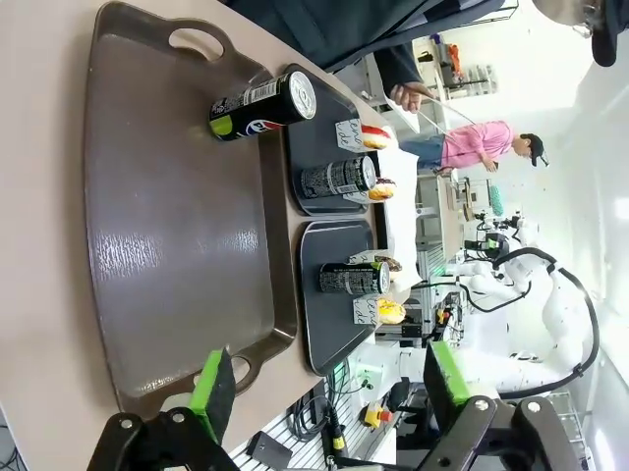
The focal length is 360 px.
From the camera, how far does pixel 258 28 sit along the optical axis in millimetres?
490

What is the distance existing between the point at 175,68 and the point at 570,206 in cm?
488.1

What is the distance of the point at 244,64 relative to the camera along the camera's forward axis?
0.424 meters

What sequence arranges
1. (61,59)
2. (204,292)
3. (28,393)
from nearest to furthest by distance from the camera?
(28,393)
(61,59)
(204,292)

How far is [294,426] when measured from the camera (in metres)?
0.749

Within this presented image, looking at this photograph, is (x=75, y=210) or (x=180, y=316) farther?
(x=180, y=316)

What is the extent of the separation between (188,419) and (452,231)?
2.804m

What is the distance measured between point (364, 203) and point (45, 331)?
2.266ft

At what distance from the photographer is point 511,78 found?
381.1cm

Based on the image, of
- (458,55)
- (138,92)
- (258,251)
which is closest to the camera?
(138,92)

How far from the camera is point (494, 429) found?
0.079 metres

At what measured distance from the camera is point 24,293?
20.1cm

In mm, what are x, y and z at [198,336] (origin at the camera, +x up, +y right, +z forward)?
(-102, -124, 357)

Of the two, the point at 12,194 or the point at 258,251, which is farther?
the point at 258,251

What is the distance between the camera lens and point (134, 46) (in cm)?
29.1

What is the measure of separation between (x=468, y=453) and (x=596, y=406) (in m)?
5.505

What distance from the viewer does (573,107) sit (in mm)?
3448

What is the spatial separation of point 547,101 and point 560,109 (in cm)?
19.8

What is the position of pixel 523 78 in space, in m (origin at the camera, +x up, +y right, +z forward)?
(2.098, 2.698, 3.722)

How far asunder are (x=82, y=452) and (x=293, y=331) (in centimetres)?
31.7

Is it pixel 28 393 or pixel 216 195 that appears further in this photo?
pixel 216 195

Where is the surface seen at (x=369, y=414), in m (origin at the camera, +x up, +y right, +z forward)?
(-0.613, 0.191, 1.141)

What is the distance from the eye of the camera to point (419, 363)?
3.364 ft
